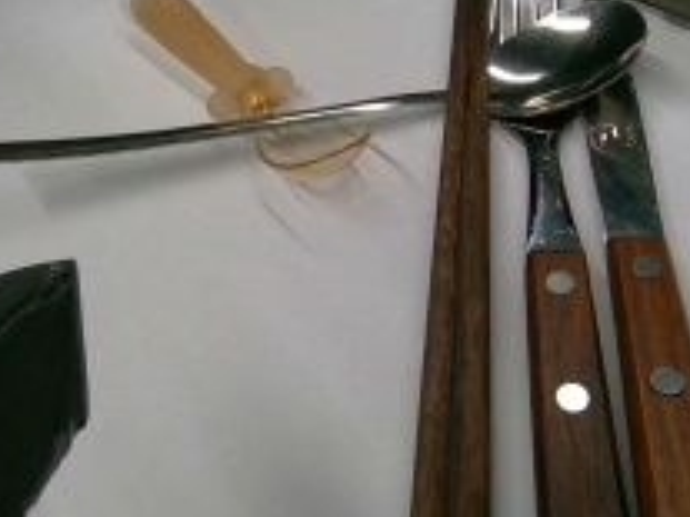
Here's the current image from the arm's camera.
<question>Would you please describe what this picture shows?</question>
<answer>A metal spoon, dark wooden chopsticks, and a fork and a knife with riveted wooden handles lie on a white surface, alongside a translucent amber-coloured item, with a dark object at the left edge.</answer>
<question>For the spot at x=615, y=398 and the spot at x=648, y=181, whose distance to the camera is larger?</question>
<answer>the spot at x=648, y=181</answer>
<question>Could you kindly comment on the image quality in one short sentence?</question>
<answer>The image is somewhat soft and grainy, with bright reflections on the metal.</answer>
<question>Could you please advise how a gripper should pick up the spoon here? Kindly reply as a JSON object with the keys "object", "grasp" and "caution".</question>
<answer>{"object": "spoon", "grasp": "pinch the thin handle on its clear stretch to the left of the chopsticks and lift slowly", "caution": "the spoon overlaps other utensils, so avoid dragging them along, and the smooth metal may slip"}</answer>
